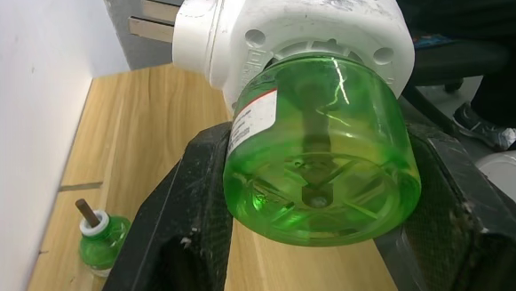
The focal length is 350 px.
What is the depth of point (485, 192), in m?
0.06
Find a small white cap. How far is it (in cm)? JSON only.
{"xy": [87, 230], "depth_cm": 27.4}
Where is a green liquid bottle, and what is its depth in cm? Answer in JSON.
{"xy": [321, 173], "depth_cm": 6.7}
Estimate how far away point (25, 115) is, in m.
0.34
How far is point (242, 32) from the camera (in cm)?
8.7
